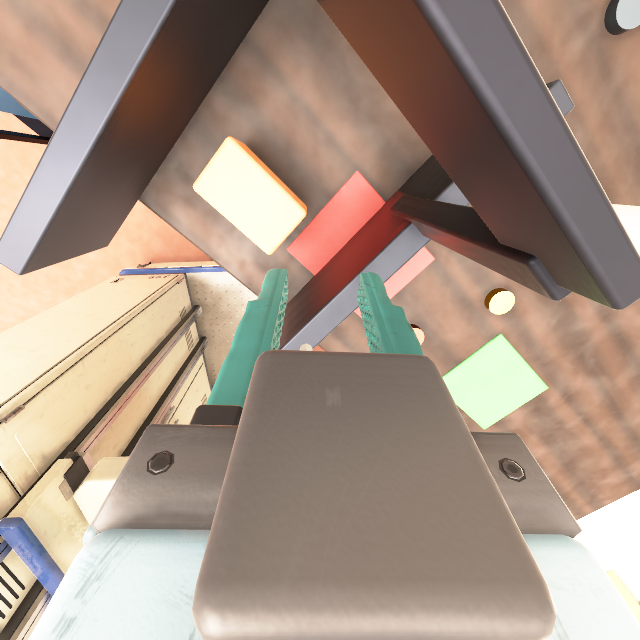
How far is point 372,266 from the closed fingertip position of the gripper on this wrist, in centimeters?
5.8

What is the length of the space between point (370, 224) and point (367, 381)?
252mm

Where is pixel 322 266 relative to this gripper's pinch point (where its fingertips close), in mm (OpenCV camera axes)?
(1, -35, 140)

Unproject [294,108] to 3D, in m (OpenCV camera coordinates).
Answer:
(-0.022, -0.179, 0.251)

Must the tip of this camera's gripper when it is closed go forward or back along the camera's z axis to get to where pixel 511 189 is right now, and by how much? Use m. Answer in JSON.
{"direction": "back", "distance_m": 0.098}

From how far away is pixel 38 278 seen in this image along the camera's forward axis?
126.1 cm

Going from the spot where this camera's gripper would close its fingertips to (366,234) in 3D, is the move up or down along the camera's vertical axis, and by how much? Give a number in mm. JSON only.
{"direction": "up", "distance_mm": 55}

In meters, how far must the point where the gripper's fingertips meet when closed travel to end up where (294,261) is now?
0.149

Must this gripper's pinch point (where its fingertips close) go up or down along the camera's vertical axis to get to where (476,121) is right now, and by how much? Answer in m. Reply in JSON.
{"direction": "up", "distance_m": 0.020}

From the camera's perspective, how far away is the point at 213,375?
1.314m

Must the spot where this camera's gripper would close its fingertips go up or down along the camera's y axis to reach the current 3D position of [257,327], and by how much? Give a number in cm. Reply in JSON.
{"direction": "down", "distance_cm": 2.3}

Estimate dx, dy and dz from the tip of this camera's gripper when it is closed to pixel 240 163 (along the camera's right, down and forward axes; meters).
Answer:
(-0.062, -0.098, 0.056)

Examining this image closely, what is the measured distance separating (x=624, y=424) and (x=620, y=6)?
1.595ft

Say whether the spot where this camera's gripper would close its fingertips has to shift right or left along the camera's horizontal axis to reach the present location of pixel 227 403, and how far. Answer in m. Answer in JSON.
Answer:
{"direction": "left", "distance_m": 0.027}

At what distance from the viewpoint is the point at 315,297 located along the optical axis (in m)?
0.256

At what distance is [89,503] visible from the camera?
0.500 meters

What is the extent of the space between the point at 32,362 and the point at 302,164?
63.7cm

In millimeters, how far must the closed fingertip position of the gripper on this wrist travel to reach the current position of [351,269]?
69

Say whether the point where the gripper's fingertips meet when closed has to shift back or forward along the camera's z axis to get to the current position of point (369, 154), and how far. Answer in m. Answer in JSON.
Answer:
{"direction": "forward", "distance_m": 0.100}

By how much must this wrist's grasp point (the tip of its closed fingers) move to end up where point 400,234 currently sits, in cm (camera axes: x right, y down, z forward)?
(5.3, -3.8, 3.4)
